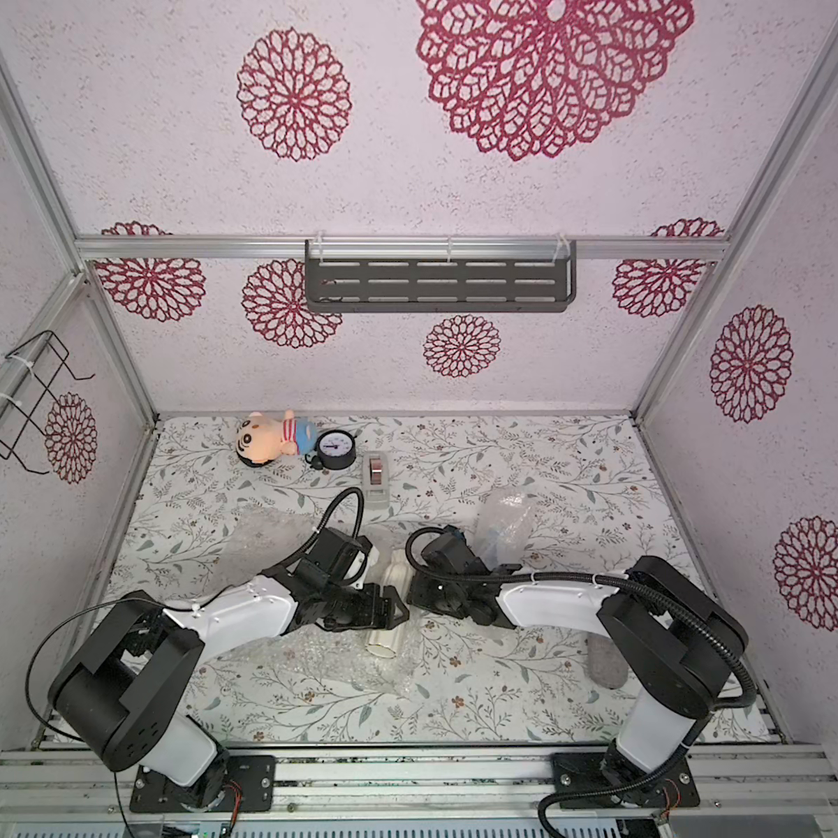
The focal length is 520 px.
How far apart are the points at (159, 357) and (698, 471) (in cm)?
117.7
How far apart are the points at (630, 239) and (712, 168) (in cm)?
15.0
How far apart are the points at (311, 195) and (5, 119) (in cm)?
45.5
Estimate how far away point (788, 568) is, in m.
0.85
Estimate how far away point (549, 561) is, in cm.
98.8
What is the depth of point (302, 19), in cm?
71.2
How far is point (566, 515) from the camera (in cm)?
106.2
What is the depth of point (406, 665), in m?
0.87
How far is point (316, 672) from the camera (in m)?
0.86
